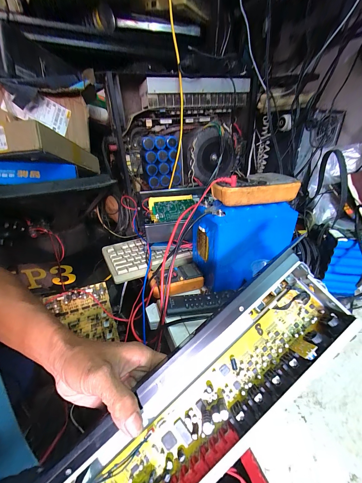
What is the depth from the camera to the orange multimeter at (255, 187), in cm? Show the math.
Opposite edges: (211, 193), (300, 185)
Real size across the line of sight ~ 18.0 cm
Size in pixels = sqrt((300 - 211)**2 + (193 - 185)**2) = 89 px
Focal length ~ 210 px
Distance from the camera = focal length * real size / size in pixels = 210 * 18.0 / 89 = 42.5 cm
